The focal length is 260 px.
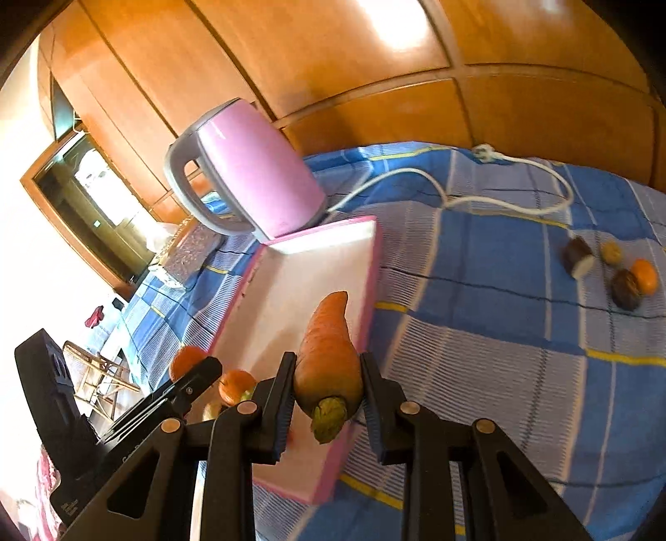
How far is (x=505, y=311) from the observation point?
184 mm

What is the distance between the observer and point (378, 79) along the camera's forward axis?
0.303m

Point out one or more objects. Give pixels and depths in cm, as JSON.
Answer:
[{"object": "carrot", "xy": [328, 354], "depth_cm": 10.3}, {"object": "orange", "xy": [186, 360], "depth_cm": 17.3}]

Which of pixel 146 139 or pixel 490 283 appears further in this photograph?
pixel 146 139

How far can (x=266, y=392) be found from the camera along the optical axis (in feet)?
0.291

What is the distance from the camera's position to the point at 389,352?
21.1 centimetres

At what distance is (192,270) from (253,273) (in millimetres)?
241

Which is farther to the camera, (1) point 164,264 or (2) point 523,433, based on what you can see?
(1) point 164,264

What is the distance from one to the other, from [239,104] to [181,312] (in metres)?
0.401

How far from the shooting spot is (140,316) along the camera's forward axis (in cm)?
59.4

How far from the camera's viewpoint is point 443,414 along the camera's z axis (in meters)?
0.158

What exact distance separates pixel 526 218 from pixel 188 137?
1.417 feet

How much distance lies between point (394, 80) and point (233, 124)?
0.260 m

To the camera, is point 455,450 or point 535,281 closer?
point 455,450

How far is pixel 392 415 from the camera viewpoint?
2.94 inches

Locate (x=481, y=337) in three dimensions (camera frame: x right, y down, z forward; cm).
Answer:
(12.8, 4.0, 18.2)

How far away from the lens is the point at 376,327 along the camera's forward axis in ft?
0.762

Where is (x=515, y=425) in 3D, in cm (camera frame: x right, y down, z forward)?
(13.4, 9.7, 12.6)
